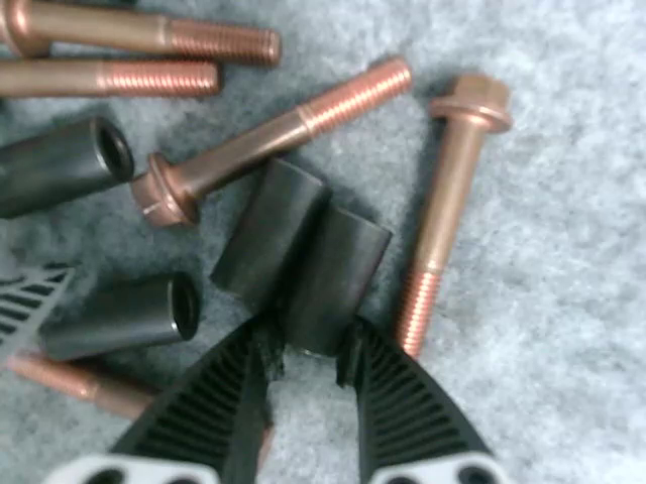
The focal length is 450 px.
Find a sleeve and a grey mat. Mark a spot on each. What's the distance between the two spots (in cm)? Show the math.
Sleeve: pixel (338, 273), depth ≈ 11.4 cm
Grey mat: pixel (565, 304), depth ≈ 12.8 cm
Offset across the image ≈ 6.4 cm
Depth offset = 12.8 − 11.4 = 1.4 cm
Straight-line distance = √(offset across the image² + depth offset²) = √(6.4² + 1.4²) = 6.6 cm
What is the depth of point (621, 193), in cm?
12.3
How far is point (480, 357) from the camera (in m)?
0.131
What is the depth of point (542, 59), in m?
0.121
